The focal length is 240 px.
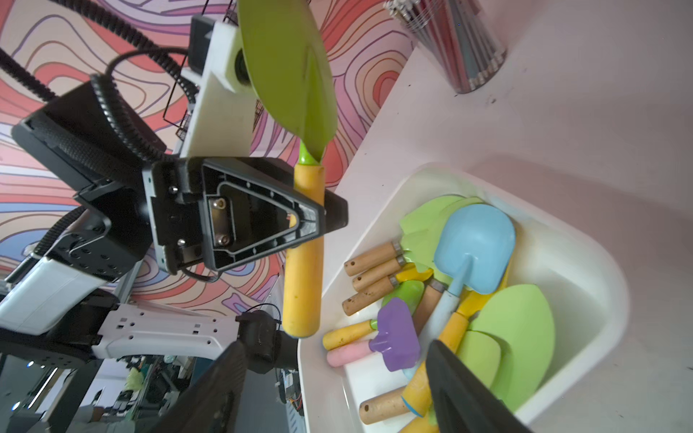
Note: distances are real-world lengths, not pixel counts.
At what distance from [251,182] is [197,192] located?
0.039 m

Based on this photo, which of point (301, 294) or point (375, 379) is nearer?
point (301, 294)

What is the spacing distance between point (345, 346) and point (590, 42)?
486 mm

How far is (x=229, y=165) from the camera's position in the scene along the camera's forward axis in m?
0.153

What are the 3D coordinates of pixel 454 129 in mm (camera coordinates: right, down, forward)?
(199, -134, 402)

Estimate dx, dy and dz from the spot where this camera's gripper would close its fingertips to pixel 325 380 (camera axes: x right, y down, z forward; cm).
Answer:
(-1.5, 18.7, 28.0)

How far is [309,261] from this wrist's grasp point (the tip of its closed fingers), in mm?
66

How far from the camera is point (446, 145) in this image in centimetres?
40.3

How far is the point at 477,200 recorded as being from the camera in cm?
27.8

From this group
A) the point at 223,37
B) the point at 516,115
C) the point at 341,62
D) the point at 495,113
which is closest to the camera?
the point at 223,37

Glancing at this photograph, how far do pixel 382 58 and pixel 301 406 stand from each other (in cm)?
76.3

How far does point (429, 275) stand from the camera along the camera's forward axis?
32.2cm

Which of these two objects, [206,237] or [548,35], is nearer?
[206,237]

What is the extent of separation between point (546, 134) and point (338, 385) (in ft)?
1.398

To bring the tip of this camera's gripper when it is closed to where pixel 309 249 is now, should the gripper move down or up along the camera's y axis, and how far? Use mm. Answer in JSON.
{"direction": "up", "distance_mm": 31}

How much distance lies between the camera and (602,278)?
157mm

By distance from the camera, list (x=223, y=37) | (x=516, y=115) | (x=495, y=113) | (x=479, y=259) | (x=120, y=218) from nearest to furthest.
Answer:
1. (x=223, y=37)
2. (x=120, y=218)
3. (x=479, y=259)
4. (x=516, y=115)
5. (x=495, y=113)

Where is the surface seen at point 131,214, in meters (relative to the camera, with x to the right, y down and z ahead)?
(-0.186, -0.001, 0.223)

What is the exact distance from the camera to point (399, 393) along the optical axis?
0.280 metres

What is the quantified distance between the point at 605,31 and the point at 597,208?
20.7 centimetres

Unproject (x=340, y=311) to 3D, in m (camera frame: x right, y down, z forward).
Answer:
(0.010, 0.151, 0.411)

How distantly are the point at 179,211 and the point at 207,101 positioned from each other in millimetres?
70

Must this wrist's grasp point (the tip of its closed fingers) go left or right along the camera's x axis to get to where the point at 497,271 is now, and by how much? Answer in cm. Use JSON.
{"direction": "right", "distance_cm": 16.9}

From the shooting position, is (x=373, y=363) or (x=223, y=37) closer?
(x=223, y=37)

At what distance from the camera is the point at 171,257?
6.17 inches

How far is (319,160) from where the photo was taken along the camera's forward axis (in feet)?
0.498

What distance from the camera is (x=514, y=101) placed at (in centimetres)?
33.4
